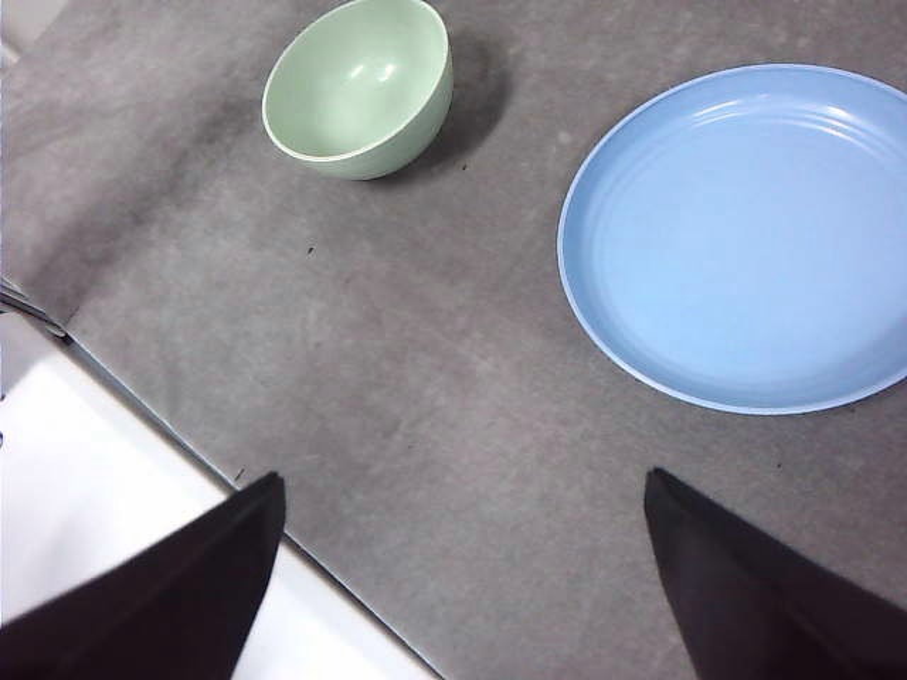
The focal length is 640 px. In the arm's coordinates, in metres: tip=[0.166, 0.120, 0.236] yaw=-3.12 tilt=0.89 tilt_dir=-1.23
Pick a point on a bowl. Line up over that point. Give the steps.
Bowl: at (363, 84)
Spot straight below the gripper: (626, 591)
Error right in the image ≈ -0.153 m
Error up in the image ≈ 0.354 m
Image right, in the arm's axes = (cos(yaw), sin(yaw)) = (cos(-3.12), sin(-3.12)) = (-1.000, -0.022)
Image up, in the arm's axes = (-sin(yaw), cos(yaw)) = (0.022, -1.000)
Move = error right × image right + error up × image up = -0.153 × (-1.000, -0.022) + 0.354 × (0.022, -1.000) = (0.161, -0.351) m
Target = tip + move = (0.166, 0.120) + (0.161, -0.351) = (0.327, -0.231) m
Length of the move = √(0.161² + (-0.351)²) = 0.386 m
Lined up to begin with (within 0.02 m)? 0.386 ≥ 0.02, so no
